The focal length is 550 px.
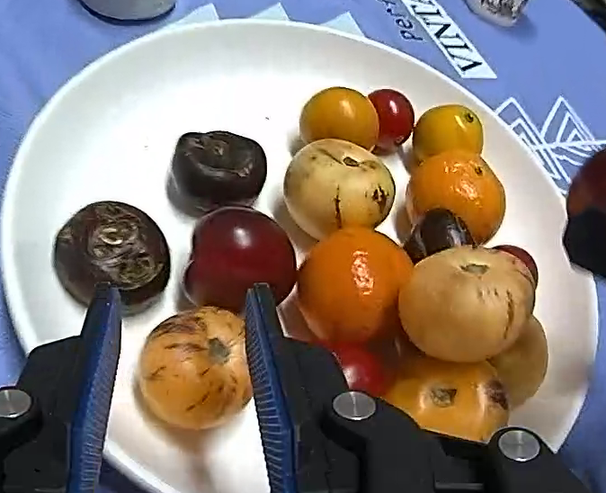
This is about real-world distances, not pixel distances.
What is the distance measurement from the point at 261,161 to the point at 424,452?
17.1 cm

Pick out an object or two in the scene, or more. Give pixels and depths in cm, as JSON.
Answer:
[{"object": "shared plate", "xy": [89, 122], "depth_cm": 22.3}]

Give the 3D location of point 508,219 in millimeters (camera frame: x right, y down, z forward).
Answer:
(108, -11, 276)

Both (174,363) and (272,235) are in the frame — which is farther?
(272,235)

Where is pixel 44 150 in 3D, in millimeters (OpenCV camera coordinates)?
(-101, -36, 198)

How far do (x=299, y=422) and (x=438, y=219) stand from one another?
146 millimetres

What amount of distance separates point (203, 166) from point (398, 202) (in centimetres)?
10.3

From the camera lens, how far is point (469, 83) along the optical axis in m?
0.37

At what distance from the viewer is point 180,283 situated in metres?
0.21

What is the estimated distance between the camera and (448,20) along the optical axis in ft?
1.37

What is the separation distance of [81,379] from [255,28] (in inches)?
9.46

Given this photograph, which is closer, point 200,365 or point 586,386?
point 200,365

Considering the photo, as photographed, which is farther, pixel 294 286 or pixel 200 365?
pixel 294 286

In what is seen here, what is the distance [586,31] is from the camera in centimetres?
48.7

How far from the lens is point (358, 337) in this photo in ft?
0.61

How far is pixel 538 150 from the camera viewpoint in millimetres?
343

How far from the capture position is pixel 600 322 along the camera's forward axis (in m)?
0.27

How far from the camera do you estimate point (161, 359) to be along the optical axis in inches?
6.28
